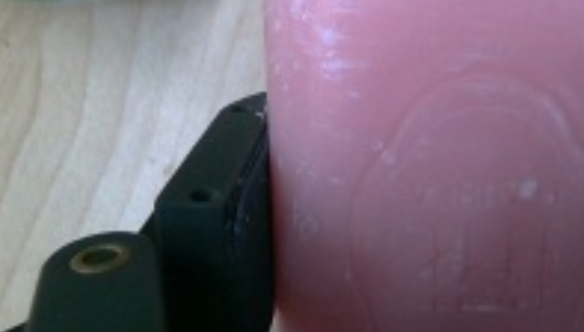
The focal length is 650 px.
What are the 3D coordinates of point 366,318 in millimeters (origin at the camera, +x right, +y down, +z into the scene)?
(9, 17, 73)

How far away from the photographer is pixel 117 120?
146mm

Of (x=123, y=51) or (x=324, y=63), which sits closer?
(x=324, y=63)

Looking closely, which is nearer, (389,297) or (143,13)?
(389,297)

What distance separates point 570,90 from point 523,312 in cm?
2.5

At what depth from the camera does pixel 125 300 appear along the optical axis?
2.54 inches

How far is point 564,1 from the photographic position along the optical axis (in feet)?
0.197

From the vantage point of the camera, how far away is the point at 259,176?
7.7cm

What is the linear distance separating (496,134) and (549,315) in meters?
0.022

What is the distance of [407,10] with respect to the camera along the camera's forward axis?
63mm

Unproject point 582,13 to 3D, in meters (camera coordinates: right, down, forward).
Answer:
(0.029, -0.015, 0.060)

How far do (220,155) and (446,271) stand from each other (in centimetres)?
3.0

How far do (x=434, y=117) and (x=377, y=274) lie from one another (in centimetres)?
1.9

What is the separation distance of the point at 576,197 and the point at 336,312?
0.030m

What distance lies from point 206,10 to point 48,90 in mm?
39

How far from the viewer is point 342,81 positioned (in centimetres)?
6.7

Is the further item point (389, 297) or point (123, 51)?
point (123, 51)

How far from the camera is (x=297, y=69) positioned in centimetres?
6.8

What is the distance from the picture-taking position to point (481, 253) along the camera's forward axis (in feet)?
0.222

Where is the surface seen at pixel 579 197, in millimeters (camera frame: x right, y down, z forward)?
(30, 3, 64)

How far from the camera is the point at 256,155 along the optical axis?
80mm
